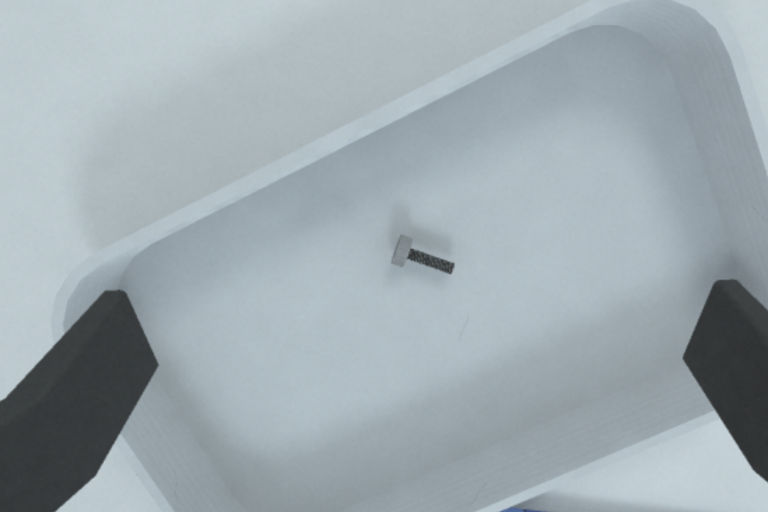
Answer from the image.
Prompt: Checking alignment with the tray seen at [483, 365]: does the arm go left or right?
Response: The tray seen at [483, 365]? right.

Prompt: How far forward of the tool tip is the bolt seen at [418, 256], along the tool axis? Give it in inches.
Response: Something like 3.4 in.

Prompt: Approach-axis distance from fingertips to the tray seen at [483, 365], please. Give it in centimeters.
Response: It's 7.7 cm.

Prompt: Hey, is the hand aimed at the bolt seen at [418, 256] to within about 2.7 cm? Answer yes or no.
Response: no

